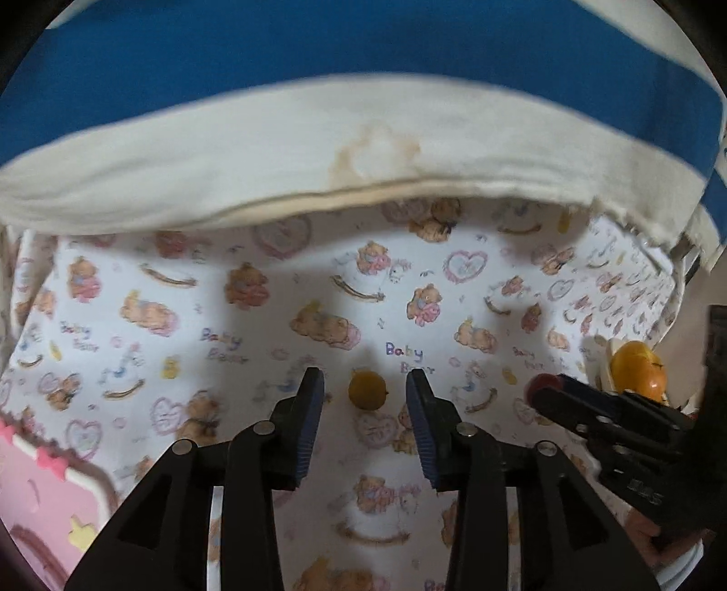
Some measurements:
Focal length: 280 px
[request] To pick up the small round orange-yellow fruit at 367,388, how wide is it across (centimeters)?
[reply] roughly 2.5 centimetres
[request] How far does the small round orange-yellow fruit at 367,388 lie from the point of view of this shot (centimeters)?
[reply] roughly 17.5 centimetres
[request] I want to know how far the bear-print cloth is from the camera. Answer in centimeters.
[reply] roughly 15.6 centimetres
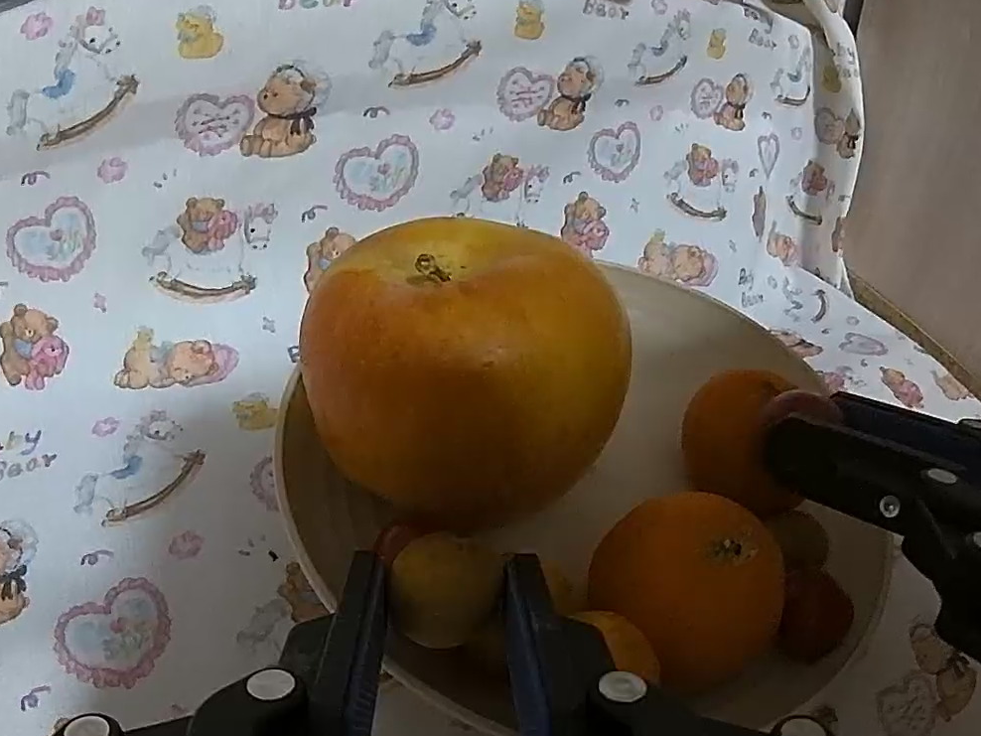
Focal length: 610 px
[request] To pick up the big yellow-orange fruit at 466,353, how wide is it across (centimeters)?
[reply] roughly 7.9 centimetres
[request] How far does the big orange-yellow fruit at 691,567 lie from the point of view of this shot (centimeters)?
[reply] roughly 12.4 centimetres
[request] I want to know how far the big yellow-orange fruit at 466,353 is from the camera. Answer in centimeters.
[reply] roughly 12.4 centimetres
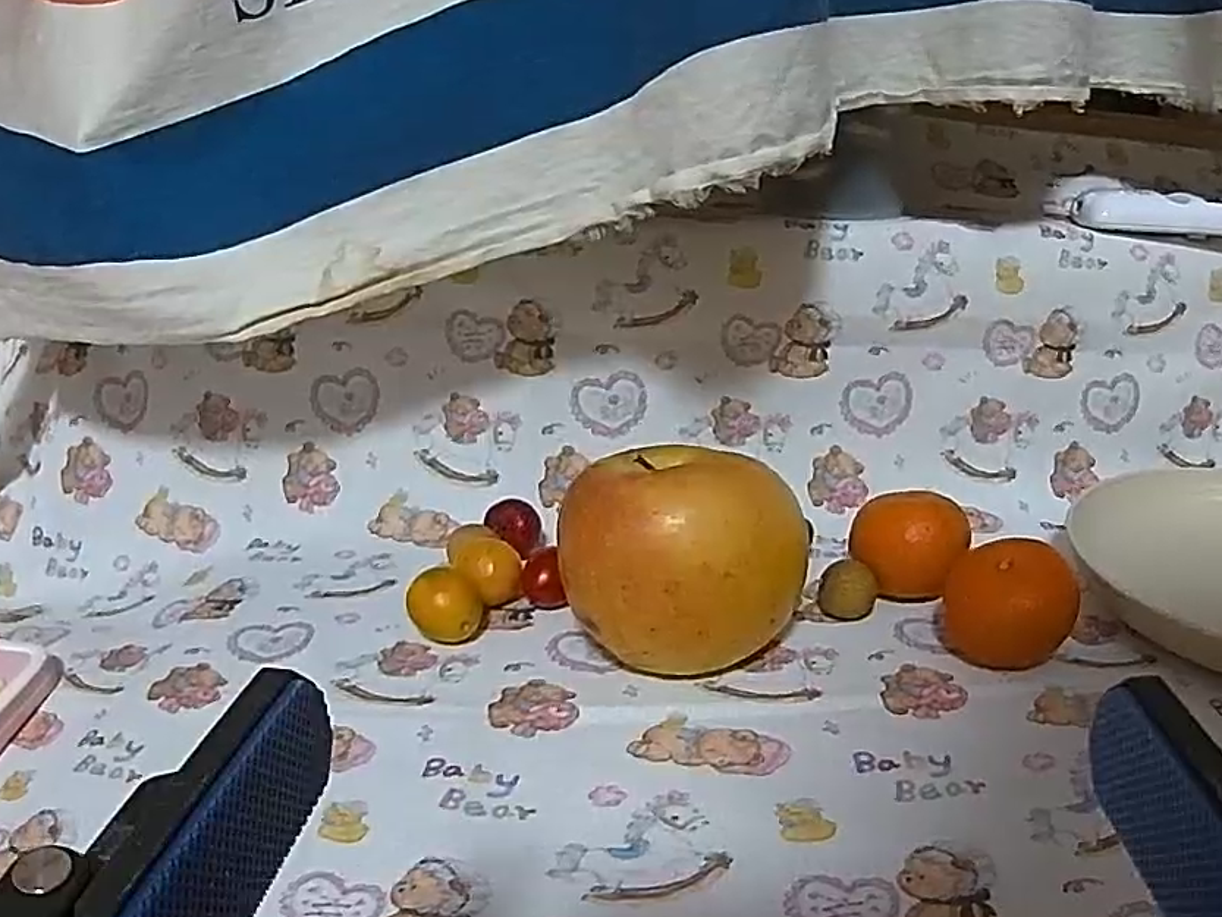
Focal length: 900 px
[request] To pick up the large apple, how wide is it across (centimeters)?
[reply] roughly 8.5 centimetres
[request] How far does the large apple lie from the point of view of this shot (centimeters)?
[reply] roughly 28.5 centimetres
